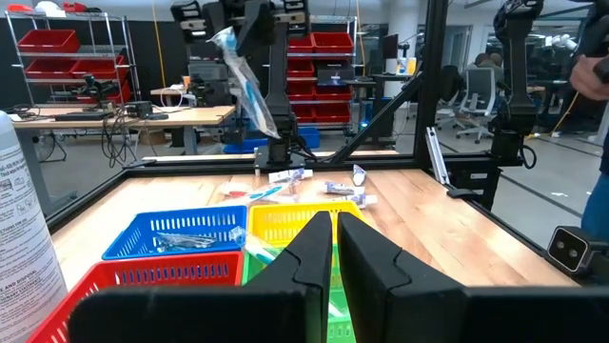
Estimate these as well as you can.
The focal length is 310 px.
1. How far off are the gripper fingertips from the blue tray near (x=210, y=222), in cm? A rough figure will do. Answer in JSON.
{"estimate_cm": 35}
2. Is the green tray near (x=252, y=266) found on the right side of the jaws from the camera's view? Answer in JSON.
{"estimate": false}
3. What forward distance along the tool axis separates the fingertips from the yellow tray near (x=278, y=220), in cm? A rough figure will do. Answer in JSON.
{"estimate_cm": 30}
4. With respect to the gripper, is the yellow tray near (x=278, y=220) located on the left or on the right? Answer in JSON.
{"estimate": "left"}
